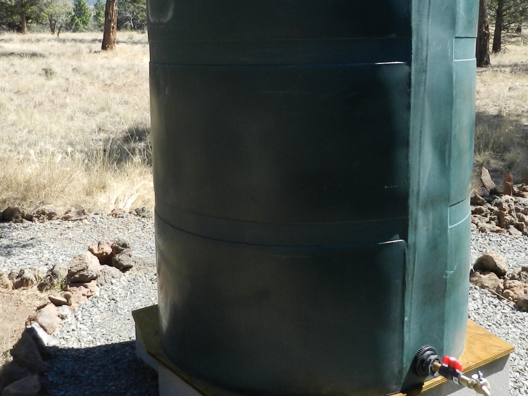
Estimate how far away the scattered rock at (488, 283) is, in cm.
383.2
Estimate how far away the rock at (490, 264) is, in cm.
417.4
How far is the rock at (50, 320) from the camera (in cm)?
342.7
